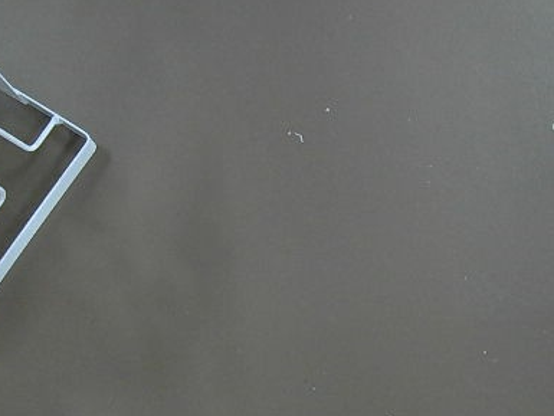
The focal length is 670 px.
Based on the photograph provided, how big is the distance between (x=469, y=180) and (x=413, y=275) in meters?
0.071

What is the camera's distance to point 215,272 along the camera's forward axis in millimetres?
404

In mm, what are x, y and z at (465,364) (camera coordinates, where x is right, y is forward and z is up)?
(112, 387, -93)

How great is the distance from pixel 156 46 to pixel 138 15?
2.5 centimetres

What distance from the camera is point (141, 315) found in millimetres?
398

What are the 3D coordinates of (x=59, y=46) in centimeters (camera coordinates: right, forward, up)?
(-13.9, 44.5, 10.3)

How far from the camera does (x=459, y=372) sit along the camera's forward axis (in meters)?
0.386

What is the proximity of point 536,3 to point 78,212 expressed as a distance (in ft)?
1.068

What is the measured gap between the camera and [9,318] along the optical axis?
399 mm

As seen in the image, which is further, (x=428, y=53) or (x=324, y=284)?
(x=428, y=53)

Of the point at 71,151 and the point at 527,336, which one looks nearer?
the point at 527,336

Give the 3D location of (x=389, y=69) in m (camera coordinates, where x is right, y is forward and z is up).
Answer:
(0.073, 0.438, 0.089)

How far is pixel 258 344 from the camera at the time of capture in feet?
1.287

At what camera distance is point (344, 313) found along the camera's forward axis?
397 mm

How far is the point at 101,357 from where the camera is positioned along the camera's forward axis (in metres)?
0.392

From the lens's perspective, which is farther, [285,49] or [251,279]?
[285,49]

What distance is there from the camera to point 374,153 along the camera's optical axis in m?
0.423

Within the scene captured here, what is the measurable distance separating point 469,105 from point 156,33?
0.680 feet

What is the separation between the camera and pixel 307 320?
0.396 meters

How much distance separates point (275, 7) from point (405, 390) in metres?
0.258

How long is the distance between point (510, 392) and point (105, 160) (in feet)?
0.928
